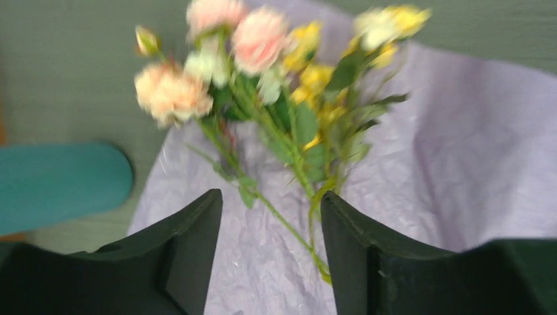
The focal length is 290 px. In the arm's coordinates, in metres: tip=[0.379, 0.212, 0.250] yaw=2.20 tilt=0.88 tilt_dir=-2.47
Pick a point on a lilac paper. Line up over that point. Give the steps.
Lilac paper: at (453, 180)
Going straight down, the gripper lands at: (281, 175)
Gap right in the image ~ 0.217 m
Gap up in the image ~ -0.007 m
Image right, in the arm's axes = (cos(yaw), sin(yaw)) = (cos(2.20), sin(2.20)) = (-0.589, 0.808)
Image up, in the arm's axes = (-sin(yaw), cos(yaw)) = (-0.808, -0.589)
Move = gap right * image right + gap up * image up = 0.217 * (-0.589, 0.808) + (-0.007) * (-0.808, -0.589) = (-0.122, 0.179) m
Goal = tip + move = (0.379, 0.212) + (-0.122, 0.179) = (0.257, 0.391) m
Length of the move = sqrt((-0.122)**2 + 0.179**2) = 0.217 m
Lined up already (within 0.02 m)? 0.217 >= 0.02, so no
